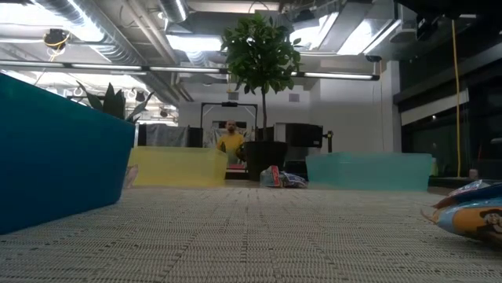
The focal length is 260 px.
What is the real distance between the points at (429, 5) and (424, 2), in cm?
2.2
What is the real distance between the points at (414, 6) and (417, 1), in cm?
1.3
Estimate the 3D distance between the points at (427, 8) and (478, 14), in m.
0.084
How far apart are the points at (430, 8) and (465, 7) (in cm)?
4.6
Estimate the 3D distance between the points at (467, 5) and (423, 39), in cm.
9.6
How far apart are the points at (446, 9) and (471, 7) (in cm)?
3.3
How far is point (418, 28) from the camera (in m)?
0.491
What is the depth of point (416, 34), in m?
0.494
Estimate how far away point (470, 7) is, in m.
0.396
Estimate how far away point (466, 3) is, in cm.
38.7
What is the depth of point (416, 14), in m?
0.497
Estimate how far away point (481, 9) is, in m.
0.398
